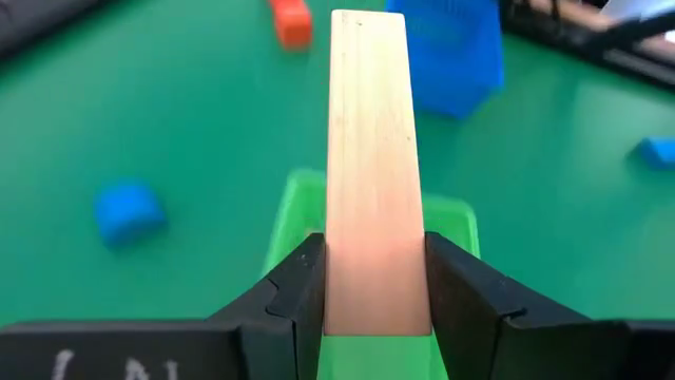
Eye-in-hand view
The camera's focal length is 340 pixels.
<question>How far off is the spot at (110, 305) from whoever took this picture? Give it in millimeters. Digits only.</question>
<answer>200</answer>
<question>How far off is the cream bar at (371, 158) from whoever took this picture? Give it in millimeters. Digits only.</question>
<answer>108</answer>
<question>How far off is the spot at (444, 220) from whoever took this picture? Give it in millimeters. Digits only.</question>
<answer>215</answer>
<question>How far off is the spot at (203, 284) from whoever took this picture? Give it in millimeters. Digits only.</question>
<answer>215</answer>
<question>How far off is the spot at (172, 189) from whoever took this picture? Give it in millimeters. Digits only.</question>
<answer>246</answer>
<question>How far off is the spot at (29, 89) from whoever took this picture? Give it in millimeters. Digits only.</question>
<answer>270</answer>
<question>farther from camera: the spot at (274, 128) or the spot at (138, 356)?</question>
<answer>spot at (274, 128)</answer>
